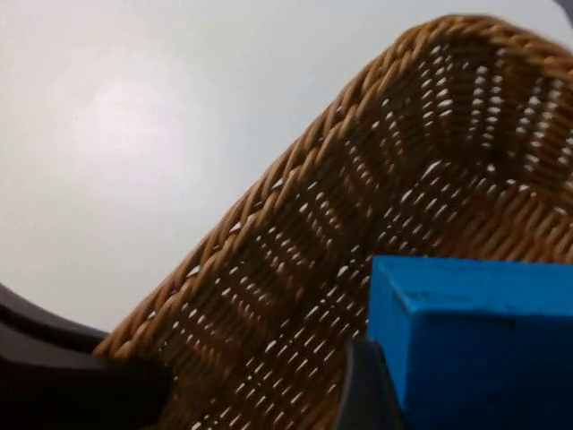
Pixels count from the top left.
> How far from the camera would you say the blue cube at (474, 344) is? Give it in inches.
4 in
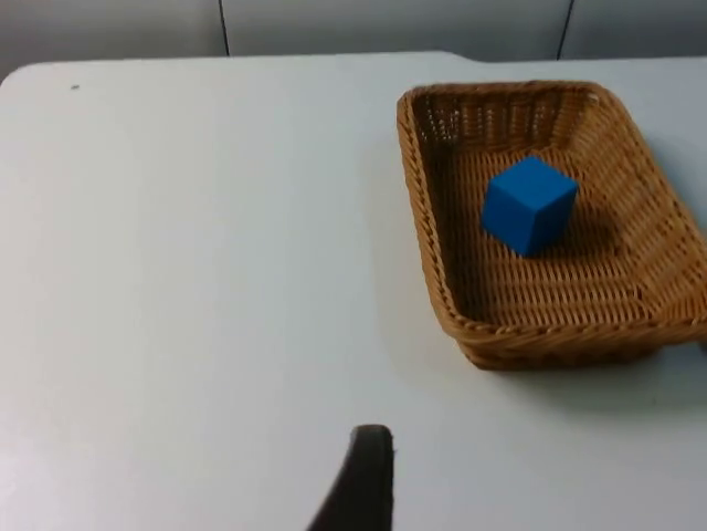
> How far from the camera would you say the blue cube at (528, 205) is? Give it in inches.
20 in
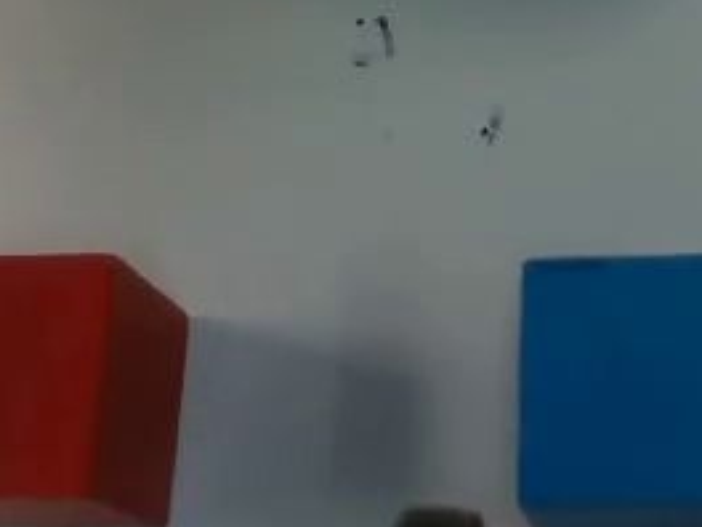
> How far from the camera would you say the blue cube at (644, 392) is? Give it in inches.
12 in
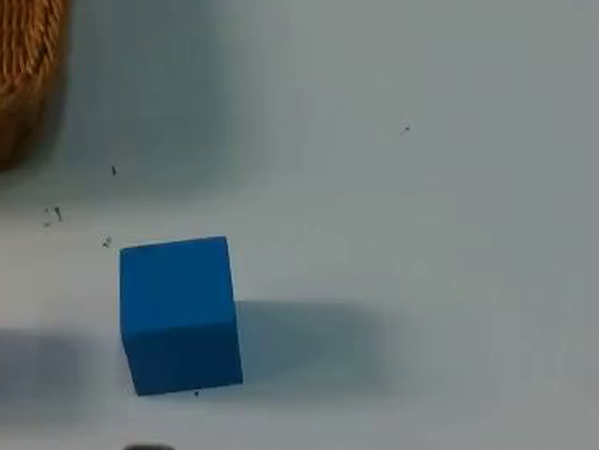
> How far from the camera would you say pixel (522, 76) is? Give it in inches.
24 in
